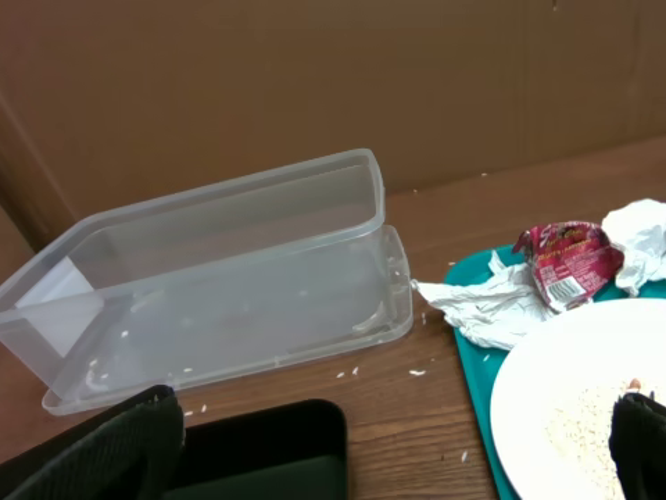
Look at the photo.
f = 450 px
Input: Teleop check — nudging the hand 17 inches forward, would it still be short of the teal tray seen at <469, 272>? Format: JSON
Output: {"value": false}
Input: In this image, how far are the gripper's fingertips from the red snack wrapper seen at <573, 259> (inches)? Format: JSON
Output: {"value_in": 11.0}
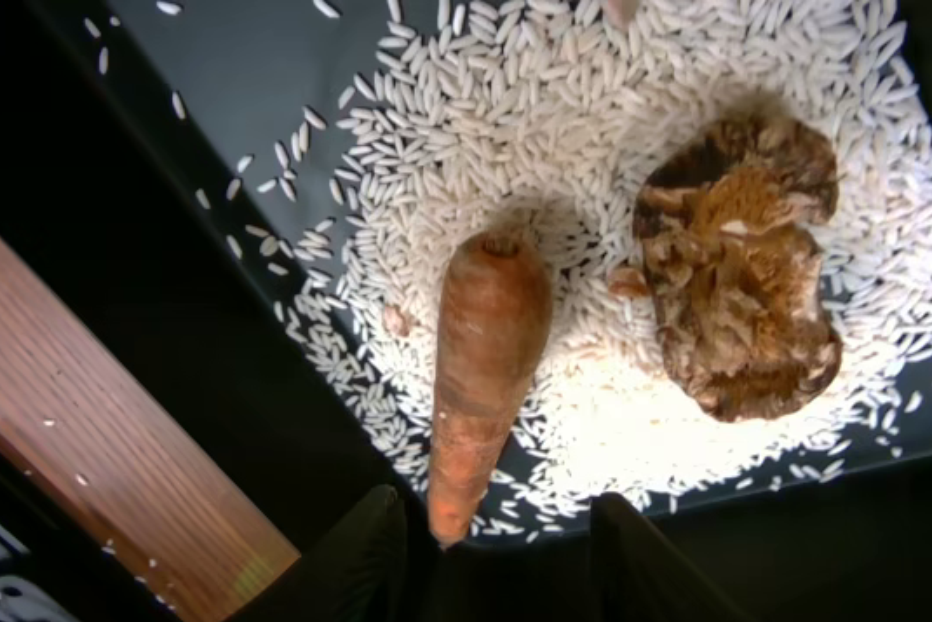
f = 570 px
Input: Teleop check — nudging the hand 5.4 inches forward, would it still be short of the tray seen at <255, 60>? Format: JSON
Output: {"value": false}
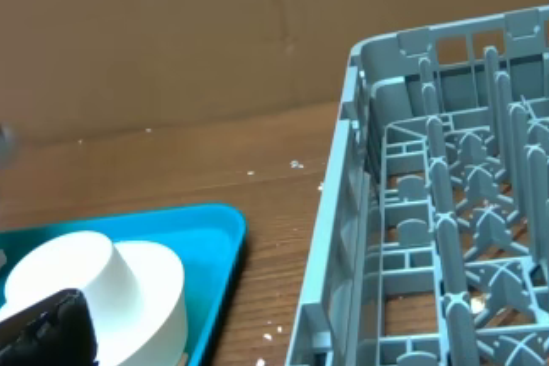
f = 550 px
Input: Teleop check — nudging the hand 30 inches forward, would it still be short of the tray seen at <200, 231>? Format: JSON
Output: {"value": false}
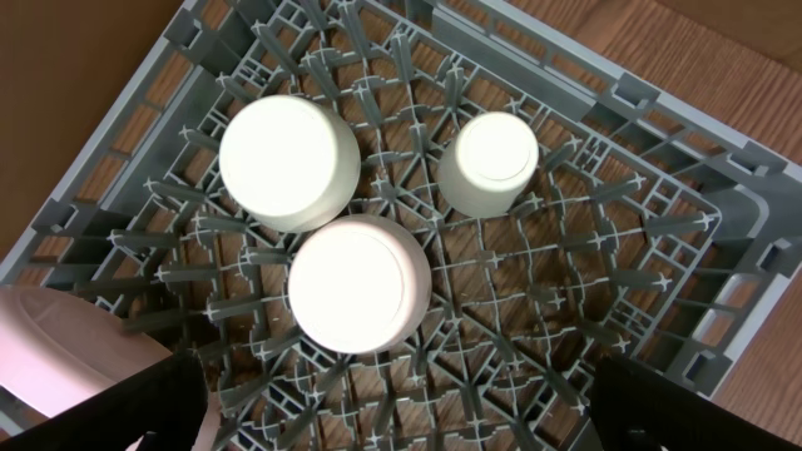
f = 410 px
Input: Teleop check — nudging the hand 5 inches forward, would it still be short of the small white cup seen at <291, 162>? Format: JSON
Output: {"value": true}
